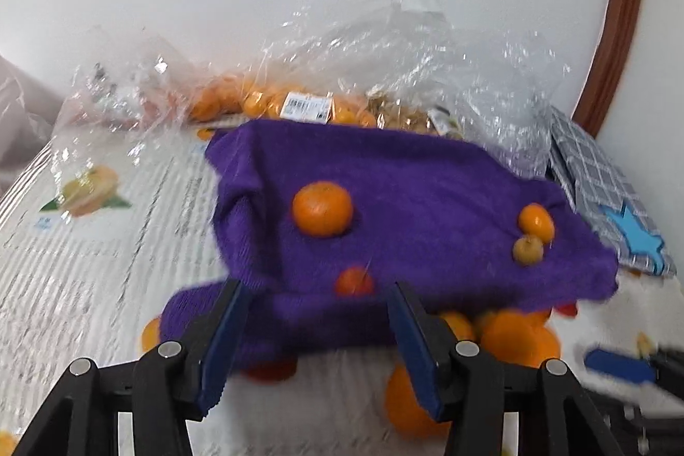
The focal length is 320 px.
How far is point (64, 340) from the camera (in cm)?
12.3
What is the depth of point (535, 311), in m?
0.193
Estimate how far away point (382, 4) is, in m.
0.314
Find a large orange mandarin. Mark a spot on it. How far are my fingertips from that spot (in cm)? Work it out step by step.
Where the fingertips would meet: pixel (318, 288), depth ~ 13.1 cm
Large orange mandarin: pixel (321, 207), depth ~ 20.9 cm
Ahead = object depth - fingertip depth = 20.9 - 13.1 = 7.8 cm
Right of the fingertips ~ 0.2 cm
Down from the fingertips ~ -3.3 cm
Distance = sqrt(ahead**2 + right**2 + down**2) = sqrt(7.8**2 + 0.2**2 + (-3.3)**2) = 8.5 cm
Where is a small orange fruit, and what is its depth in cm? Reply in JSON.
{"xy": [534, 219], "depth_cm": 25.2}
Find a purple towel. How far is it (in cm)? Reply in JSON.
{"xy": [436, 207], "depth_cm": 27.8}
